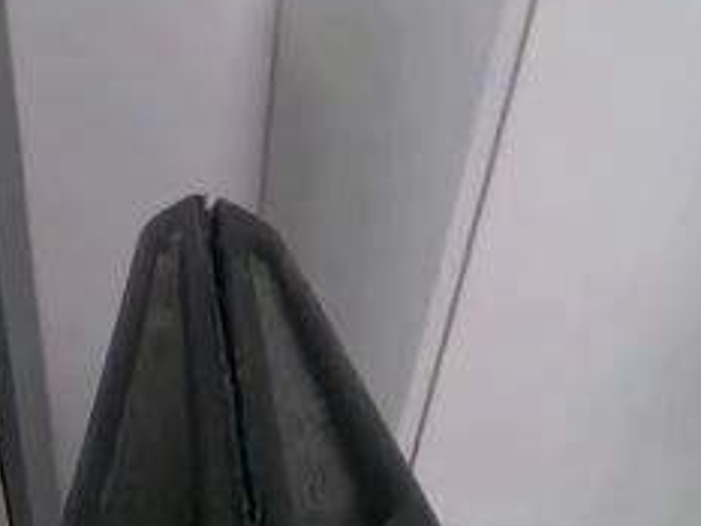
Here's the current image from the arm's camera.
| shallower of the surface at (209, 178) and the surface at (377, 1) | The surface at (377, 1) |
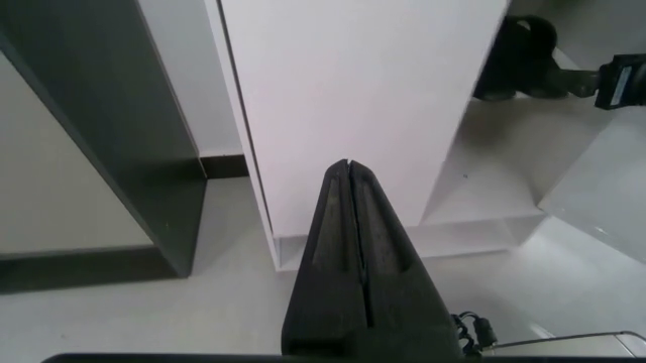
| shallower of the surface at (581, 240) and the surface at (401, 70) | The surface at (401, 70) |
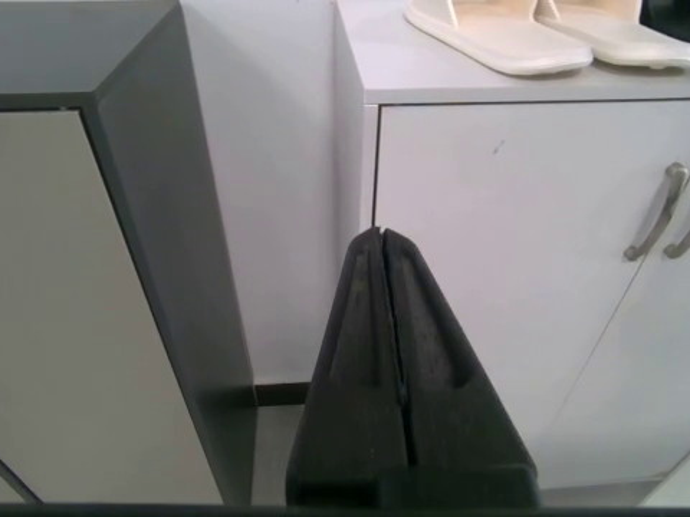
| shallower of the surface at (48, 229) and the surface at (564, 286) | The surface at (48, 229) |
